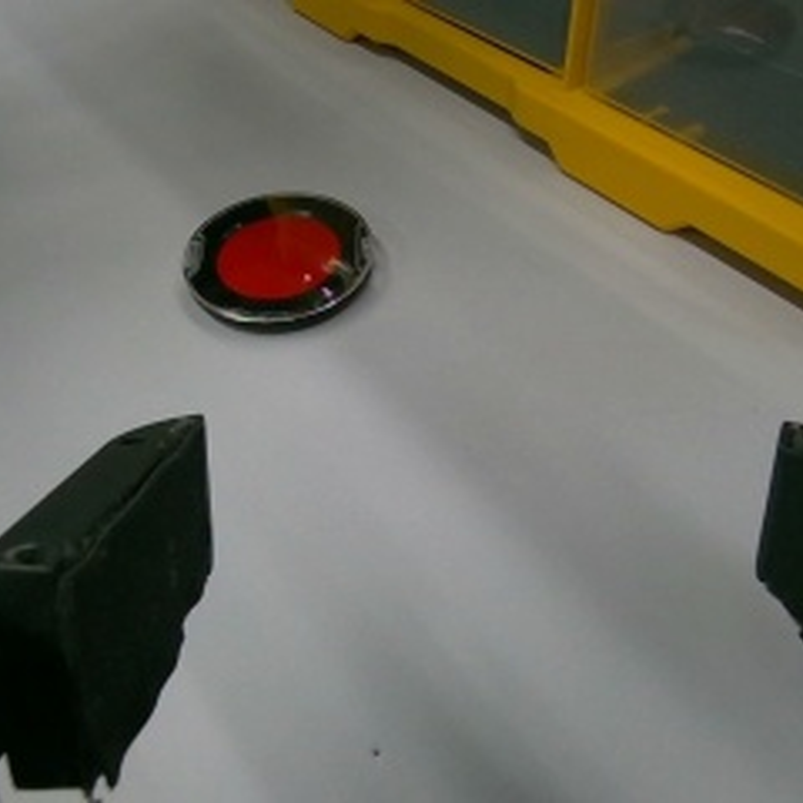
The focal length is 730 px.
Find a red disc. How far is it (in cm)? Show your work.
Pixel: (279, 255)
Endpoints: (219, 257), (339, 257)
Size in the image = 339 - 219 = 120 px
True size ≈ 4.0 cm
Distance from the camera = focal length * true size / size in the image = 730 * 4.0 / 120 = 24.3 cm
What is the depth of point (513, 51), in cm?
28.0
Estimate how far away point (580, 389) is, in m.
0.207
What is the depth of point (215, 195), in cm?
27.1
